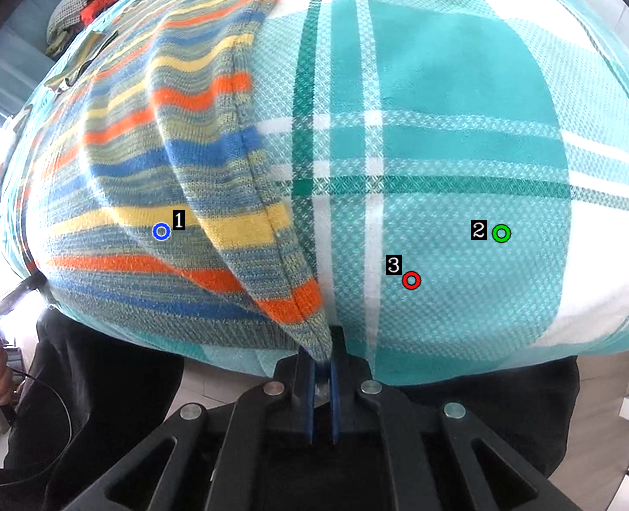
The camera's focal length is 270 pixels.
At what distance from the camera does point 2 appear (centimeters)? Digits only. 7.4
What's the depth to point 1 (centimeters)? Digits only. 9.7
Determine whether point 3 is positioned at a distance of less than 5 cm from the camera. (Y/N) N
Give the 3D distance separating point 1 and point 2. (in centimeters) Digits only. 12.9
